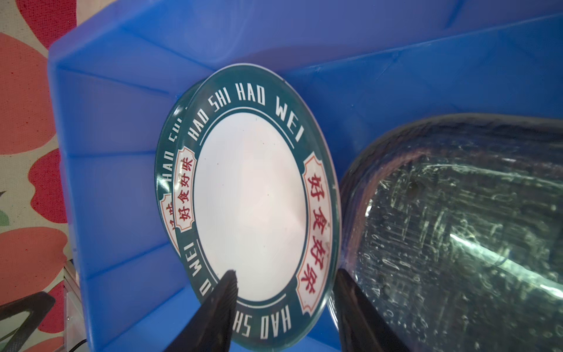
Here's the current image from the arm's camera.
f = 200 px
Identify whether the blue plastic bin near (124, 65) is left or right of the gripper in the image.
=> In this image, the blue plastic bin near (124, 65) sits on the gripper's left.
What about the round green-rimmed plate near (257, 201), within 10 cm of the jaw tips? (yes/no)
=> Yes
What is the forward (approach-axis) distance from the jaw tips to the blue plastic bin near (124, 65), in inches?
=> Along the gripper's pointing direction, the blue plastic bin near (124, 65) lies ahead of the fingertips by 4.0 in.
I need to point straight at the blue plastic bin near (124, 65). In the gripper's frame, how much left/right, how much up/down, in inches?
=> The sideways and vertical offset from the gripper's axis to the blue plastic bin near (124, 65) is 4.6 in to the left and 3.4 in up.
